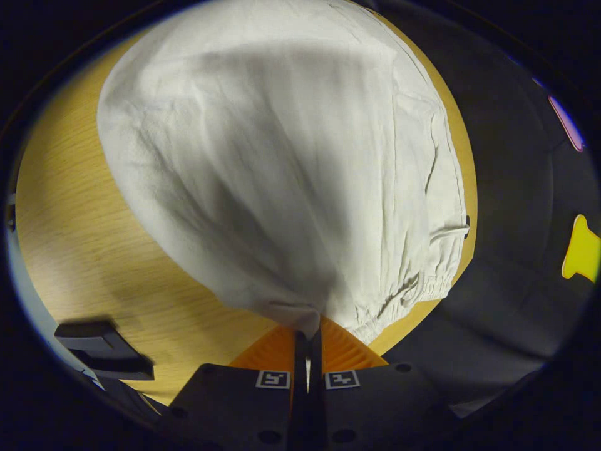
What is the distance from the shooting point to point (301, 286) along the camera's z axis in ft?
0.440

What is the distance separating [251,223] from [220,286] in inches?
1.88

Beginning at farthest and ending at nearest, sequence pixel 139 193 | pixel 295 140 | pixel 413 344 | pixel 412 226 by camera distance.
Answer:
pixel 413 344
pixel 412 226
pixel 295 140
pixel 139 193

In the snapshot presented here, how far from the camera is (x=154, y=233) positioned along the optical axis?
90 mm

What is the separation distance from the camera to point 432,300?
28.1 cm

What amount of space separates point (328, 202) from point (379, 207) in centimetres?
4.8

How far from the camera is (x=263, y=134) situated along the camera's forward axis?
110 mm

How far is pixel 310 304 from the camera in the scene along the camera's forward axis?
13.7cm

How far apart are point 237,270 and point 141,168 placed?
0.289ft

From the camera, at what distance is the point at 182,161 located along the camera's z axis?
0.092 m

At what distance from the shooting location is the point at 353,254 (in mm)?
151

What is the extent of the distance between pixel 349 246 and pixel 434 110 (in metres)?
0.273

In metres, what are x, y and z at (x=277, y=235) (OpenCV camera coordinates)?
(-0.014, 0.007, 0.123)

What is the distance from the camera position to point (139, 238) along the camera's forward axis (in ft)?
0.287

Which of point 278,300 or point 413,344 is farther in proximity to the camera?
point 413,344

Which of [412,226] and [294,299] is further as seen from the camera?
[412,226]

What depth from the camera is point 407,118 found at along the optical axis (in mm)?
170

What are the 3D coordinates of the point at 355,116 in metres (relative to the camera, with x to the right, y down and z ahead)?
(0.044, -0.101, 0.137)

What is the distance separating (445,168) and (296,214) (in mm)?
245

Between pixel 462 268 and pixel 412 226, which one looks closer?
pixel 412 226

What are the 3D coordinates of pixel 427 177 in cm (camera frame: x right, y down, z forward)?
(15.1, -6.6, 19.9)

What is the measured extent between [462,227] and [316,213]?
0.884ft

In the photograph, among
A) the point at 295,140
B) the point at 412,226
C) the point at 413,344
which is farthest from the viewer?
the point at 413,344
